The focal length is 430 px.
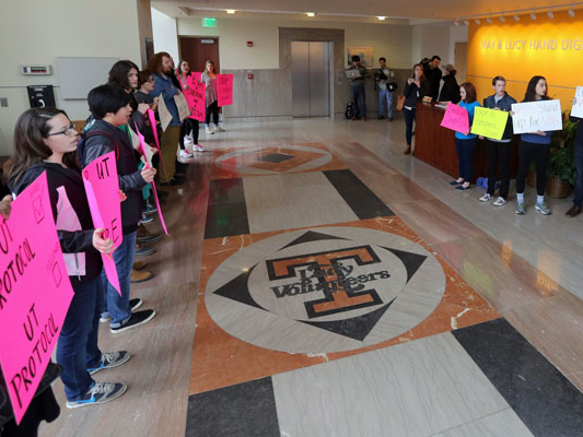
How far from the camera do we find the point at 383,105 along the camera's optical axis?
12702 millimetres

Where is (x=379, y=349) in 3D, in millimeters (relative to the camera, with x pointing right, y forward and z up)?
(560, 2737, -835)

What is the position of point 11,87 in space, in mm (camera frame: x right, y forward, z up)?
(-3433, 5293, 1603)

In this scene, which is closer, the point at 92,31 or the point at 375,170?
the point at 92,31

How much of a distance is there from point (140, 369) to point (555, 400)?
2364mm

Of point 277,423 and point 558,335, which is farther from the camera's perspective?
point 558,335

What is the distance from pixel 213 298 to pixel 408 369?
1.57m

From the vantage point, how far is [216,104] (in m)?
10.6

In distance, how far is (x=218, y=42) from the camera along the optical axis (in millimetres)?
12003

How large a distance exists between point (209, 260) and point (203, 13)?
902cm

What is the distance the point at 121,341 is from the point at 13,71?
13.7 ft

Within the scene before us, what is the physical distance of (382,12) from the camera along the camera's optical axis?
898 centimetres

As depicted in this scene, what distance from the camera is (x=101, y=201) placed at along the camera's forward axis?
2.12 meters

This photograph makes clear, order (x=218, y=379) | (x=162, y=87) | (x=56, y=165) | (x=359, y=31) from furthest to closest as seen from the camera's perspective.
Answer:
(x=359, y=31) > (x=162, y=87) > (x=218, y=379) > (x=56, y=165)

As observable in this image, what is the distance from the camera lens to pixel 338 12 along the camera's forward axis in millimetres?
9210

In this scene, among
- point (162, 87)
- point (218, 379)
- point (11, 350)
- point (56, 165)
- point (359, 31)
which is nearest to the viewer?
point (11, 350)

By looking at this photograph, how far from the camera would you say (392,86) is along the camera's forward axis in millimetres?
12115

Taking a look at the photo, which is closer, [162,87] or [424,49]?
[162,87]

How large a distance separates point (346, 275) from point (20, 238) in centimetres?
263

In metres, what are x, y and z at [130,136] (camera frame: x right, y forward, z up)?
(-1.30, 3.49, 0.67)

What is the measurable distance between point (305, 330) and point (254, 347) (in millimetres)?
382

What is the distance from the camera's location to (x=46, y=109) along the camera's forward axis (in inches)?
77.4

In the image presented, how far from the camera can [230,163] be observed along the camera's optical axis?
7.73 metres
